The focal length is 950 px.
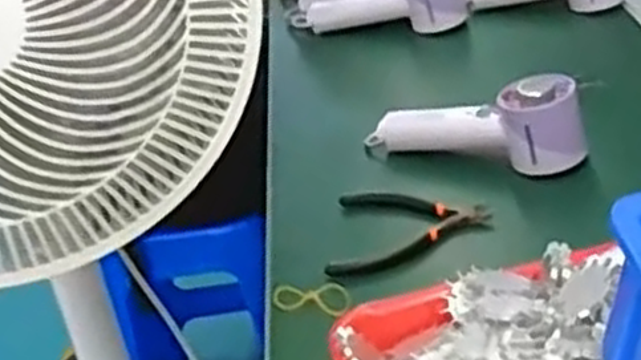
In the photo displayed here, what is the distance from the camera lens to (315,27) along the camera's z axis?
3.636ft

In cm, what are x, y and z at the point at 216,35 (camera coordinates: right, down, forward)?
(-6.2, -9.0, 61.8)

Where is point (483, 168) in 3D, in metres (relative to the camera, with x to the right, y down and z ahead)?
(0.137, -0.010, 0.791)

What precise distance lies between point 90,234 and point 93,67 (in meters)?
0.118

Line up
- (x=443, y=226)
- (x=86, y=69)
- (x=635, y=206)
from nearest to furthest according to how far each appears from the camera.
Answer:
(x=635, y=206) → (x=86, y=69) → (x=443, y=226)

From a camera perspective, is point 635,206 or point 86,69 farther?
point 86,69

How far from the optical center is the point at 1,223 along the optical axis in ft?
2.048

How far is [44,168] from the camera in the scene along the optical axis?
2.039ft

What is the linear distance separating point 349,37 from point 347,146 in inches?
10.66

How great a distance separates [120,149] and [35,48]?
0.078m

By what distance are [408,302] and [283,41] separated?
0.565 m

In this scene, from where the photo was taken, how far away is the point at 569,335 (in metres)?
0.486

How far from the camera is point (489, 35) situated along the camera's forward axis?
3.503 feet

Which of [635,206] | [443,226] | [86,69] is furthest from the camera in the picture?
[443,226]

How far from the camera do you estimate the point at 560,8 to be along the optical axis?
1.061m

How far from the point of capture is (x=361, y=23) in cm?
108.9

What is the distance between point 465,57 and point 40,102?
56.0cm

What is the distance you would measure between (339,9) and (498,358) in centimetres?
67.0

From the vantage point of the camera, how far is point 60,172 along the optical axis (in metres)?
0.624

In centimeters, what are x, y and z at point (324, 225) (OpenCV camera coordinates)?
(0.5, 3.7, 79.0)

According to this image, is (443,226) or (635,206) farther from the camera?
(443,226)

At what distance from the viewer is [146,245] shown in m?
1.366
